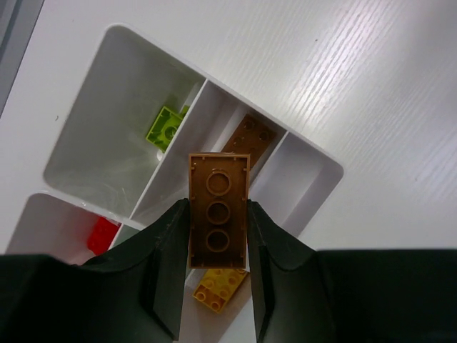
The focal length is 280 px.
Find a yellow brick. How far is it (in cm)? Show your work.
Position in the image: (218, 289)
Edges: (204, 274), (233, 294)
Span in the image = √((233 − 204)² + (294 − 274)²) = 35 px
True span ≈ 3.2 cm
Depth = focal length × true span ÷ span in the image = 280 × 3.2 ÷ 35 = 25.6 cm
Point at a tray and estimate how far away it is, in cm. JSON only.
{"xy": [100, 107], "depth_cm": 15.7}
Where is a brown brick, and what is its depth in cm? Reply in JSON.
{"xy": [218, 229], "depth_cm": 14.4}
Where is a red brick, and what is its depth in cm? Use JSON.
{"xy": [103, 234], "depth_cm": 24.3}
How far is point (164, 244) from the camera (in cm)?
9.0
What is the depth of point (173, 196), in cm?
22.1
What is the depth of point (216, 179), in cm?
14.2
